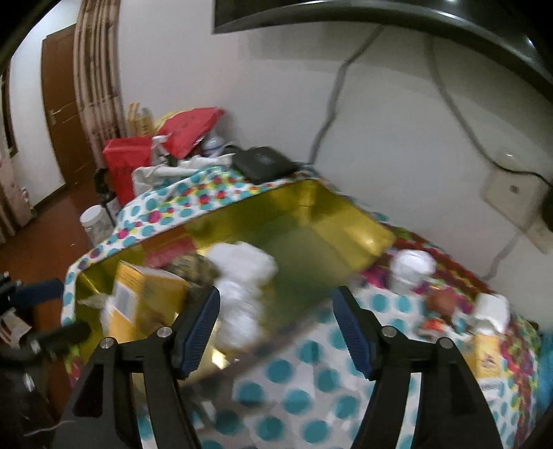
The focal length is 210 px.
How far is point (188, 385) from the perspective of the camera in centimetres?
14.2

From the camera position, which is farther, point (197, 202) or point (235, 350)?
point (197, 202)

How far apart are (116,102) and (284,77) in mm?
2443

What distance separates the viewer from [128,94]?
124.0cm

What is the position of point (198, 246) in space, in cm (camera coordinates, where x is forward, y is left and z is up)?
(24.9, 9.5, -1.4)

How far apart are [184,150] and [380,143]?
425 mm

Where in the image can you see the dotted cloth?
(297, 376)

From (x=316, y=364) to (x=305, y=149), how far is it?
37.1cm

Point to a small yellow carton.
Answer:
[485, 349]

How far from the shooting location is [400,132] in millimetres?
249

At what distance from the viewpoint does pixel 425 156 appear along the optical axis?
9.38 inches

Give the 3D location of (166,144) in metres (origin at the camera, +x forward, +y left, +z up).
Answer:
(0.463, 0.284, 0.235)

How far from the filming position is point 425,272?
192mm

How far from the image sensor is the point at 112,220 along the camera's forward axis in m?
0.414

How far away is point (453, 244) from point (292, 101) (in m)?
0.387

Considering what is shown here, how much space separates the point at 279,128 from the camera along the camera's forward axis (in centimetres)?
41.3

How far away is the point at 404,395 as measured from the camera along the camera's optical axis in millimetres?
40

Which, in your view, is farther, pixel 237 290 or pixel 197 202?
pixel 197 202

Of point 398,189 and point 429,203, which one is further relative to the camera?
point 398,189
